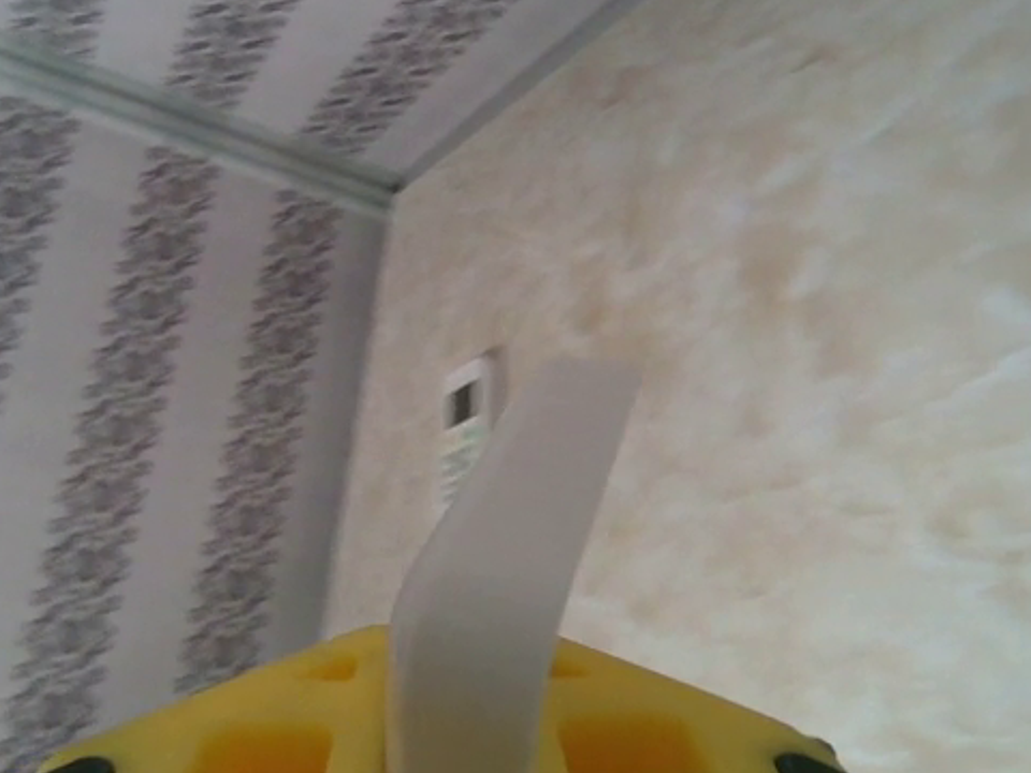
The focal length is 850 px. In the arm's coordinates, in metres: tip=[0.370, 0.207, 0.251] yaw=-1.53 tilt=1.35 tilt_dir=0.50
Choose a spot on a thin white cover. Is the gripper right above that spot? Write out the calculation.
Thin white cover: pixel (501, 619)
Spot straight below the gripper: right of the image
Error right in the image: about 0.039 m (as if seen from straight overhead; perspective puts the point's pixel left of the landing spot)
Error up in the image: about -0.008 m
Image right, in the arm's axes = (cos(yaw), sin(yaw)) = (cos(-1.53), sin(-1.53)) = (0.041, -0.999)
Image up, in the arm's axes = (-sin(yaw), cos(yaw)) = (0.999, 0.041)
Move = error right * image right + error up * image up = 0.039 * (0.041, -0.999) + (-0.008) * (0.999, 0.041) = (-0.006, -0.039) m
Goal = tip + move = (0.370, 0.207) + (-0.006, -0.039) = (0.364, 0.168) m
Distance to move = sqrt((-0.006)^2 + (-0.039)^2) = 0.039 m
Lined up (within 0.02 m)? 0.039 >= 0.02, so no
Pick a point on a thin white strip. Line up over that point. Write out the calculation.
Thin white strip: pixel (501, 533)
Spot straight below the gripper: right of the image
Error right in the image: about 0.037 m (as if seen from straight overhead; perspective puts the point's pixel left of the landing spot)
Error up in the image: about -0.001 m
Image right, in the arm's axes = (cos(yaw), sin(yaw)) = (cos(-1.53), sin(-1.53)) = (0.041, -0.999)
Image up, in the arm's axes = (-sin(yaw), cos(yaw)) = (0.999, 0.041)
Move = error right * image right + error up * image up = 0.037 * (0.041, -0.999) + (-0.001) * (0.999, 0.041) = (0.001, -0.037) m
Goal = tip + move = (0.370, 0.207) + (0.001, -0.037) = (0.371, 0.170) m
Distance to move = sqrt(0.001^2 + (-0.037)^2) = 0.037 m
Lined up to begin with (within 0.02 m)? 0.037 >= 0.02, so no
